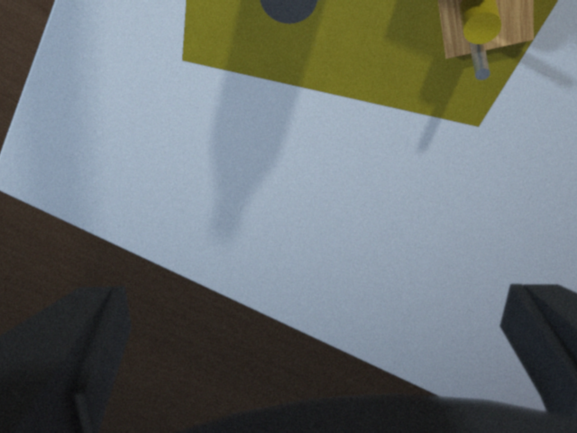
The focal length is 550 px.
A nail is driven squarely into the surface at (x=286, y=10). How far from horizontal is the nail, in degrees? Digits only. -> 90
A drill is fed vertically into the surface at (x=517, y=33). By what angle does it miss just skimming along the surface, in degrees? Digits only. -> 90
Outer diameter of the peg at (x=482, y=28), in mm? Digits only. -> 27
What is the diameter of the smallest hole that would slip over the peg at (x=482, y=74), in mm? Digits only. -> 11
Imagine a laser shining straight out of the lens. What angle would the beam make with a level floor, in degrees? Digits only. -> 41
